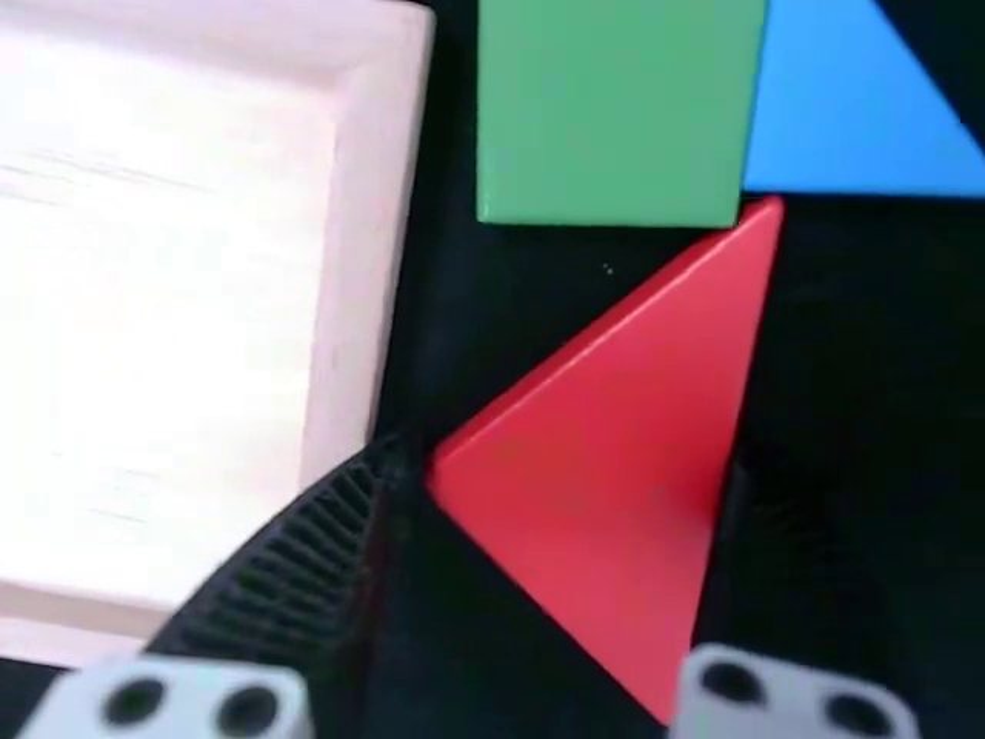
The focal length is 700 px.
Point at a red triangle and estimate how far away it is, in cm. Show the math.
Location: (617, 510)
Edges: (483, 412), (724, 465)
Span in the image = √((724 − 483)² + (465 − 412)²) = 247 px
True span ≈ 4.0 cm
Depth = focal length × true span ÷ span in the image = 700 × 4.0 ÷ 247 = 11.3 cm
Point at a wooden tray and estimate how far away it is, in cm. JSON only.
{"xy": [377, 233], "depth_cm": 10.8}
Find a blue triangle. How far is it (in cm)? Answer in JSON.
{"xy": [854, 107], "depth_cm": 9.5}
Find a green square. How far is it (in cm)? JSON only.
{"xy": [617, 107], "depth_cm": 9.7}
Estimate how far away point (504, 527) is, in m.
0.120
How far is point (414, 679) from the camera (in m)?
0.142
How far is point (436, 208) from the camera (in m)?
0.109
